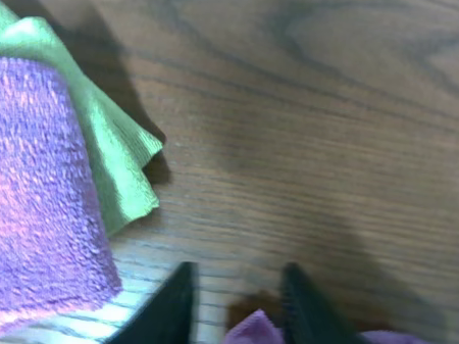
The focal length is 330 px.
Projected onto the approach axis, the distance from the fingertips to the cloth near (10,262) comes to 0.04 m.
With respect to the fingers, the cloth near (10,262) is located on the left.
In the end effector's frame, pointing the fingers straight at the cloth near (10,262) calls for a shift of 0.10 m left and 0.03 m down.
